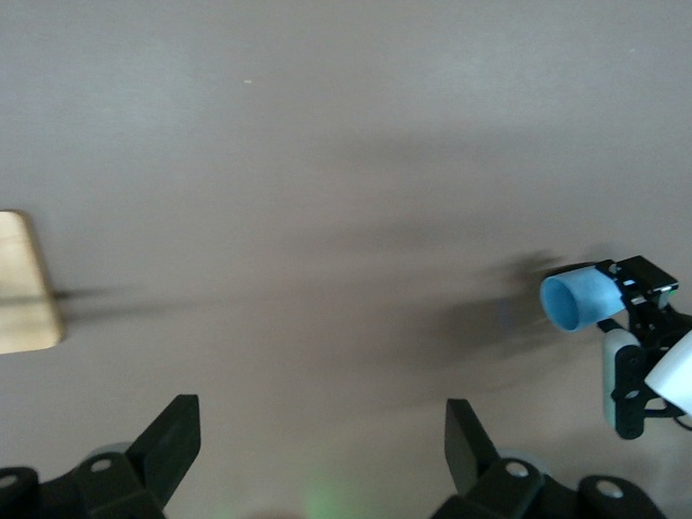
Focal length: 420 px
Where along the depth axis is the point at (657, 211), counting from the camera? The depth is 57.8 centimeters.
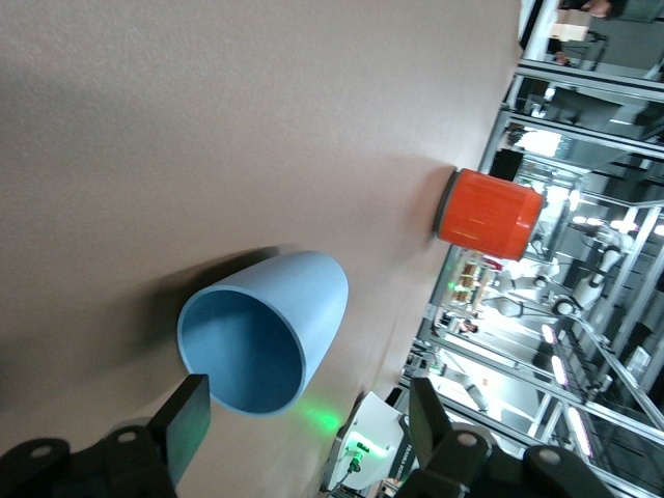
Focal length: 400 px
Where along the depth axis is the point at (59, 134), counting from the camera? The depth is 13.2 centimeters.
